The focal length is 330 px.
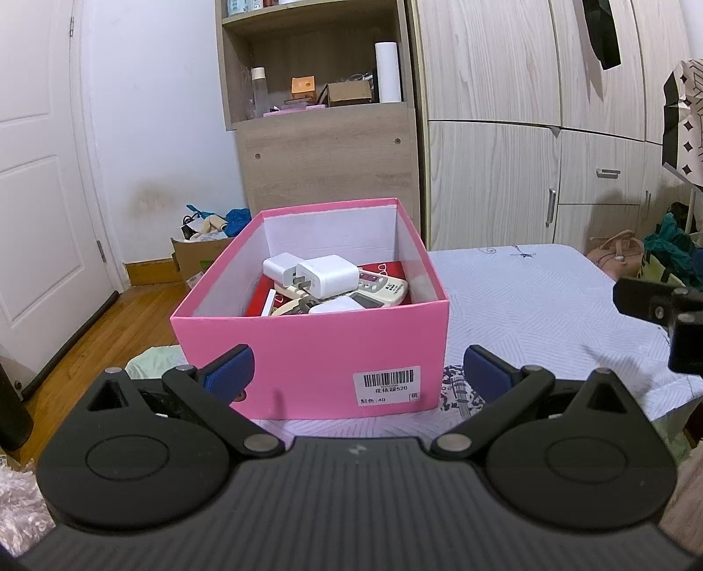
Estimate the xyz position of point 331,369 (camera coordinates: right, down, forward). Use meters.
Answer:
(-0.018, 0.071, 0.233)

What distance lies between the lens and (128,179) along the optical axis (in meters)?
1.176

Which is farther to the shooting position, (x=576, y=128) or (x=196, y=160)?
(x=196, y=160)

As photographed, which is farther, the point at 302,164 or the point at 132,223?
the point at 132,223

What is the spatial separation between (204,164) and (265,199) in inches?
21.29

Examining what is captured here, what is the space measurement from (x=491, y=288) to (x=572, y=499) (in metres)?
0.425

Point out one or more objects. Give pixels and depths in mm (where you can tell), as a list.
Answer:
- white door (34, 175)
- white patterned cloth (527, 307): 382 mm
- pink box (307, 351): 226 mm

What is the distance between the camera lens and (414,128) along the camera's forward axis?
2.465 ft

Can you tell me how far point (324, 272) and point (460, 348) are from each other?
169 millimetres

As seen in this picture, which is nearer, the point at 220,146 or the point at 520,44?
the point at 520,44

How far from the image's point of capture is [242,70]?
0.805 meters

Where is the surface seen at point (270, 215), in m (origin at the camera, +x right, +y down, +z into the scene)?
(-0.128, -0.087, 0.478)

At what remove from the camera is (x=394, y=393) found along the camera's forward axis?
0.246 metres

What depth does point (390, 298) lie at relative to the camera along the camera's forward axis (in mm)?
395

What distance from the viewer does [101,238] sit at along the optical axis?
1191mm

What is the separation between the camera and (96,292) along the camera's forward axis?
1141 millimetres

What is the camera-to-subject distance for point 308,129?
2.496 ft

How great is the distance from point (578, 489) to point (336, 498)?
43 mm
